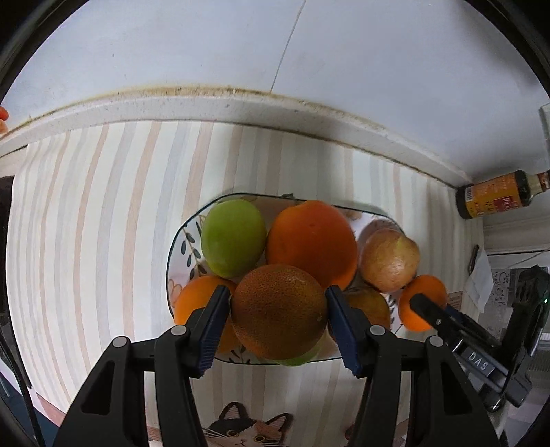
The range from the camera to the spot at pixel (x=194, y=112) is 195mm.
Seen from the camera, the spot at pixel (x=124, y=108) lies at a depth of 163mm.
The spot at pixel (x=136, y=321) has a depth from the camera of 174mm.
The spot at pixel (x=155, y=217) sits 191mm from the camera.
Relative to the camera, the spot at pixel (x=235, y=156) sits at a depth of 216mm.
